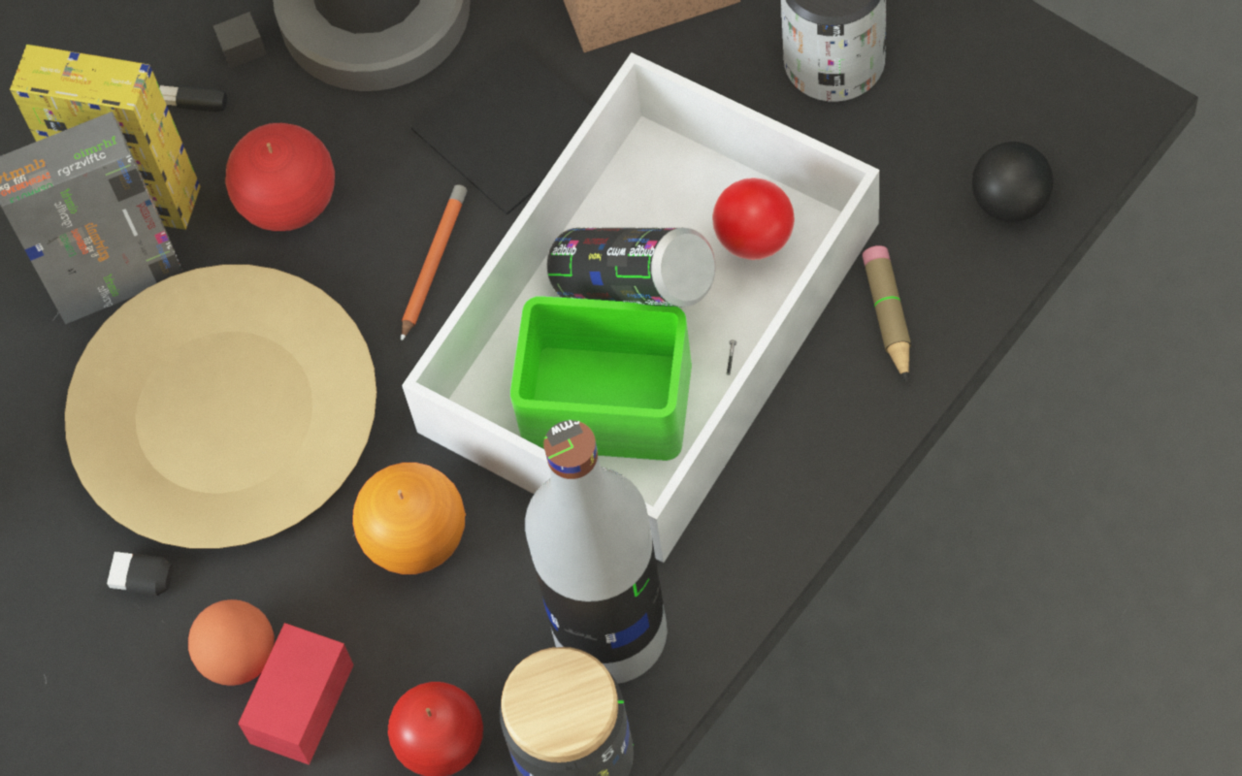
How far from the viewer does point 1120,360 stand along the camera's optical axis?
8.788ft

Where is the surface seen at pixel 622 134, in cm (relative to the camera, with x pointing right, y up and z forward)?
(0.1, 18.4, 208.2)

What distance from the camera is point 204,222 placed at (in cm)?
209.3

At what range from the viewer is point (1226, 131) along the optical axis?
2776mm

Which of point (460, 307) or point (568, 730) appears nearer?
point (568, 730)

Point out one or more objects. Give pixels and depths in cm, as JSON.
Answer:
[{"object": "box", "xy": [85, 217], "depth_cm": 196.1}, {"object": "bottle", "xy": [596, 557], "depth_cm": 173.6}]

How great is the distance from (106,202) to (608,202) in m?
0.36

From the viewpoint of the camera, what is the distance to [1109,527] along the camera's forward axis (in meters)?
2.61

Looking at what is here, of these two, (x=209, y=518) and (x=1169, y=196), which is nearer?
(x=209, y=518)

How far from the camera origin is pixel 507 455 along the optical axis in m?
1.94

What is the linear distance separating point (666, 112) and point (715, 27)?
98 mm

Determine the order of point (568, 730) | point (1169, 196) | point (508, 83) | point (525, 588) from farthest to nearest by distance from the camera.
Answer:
point (1169, 196) > point (508, 83) > point (525, 588) > point (568, 730)

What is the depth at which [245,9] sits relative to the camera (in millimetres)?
2172

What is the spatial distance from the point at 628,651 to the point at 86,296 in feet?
1.59

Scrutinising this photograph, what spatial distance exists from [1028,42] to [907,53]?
88 millimetres

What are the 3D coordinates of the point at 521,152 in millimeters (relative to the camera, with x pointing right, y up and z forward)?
(-72, 171, 2094)

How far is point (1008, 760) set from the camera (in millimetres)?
2518

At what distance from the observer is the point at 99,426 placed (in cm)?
201.4
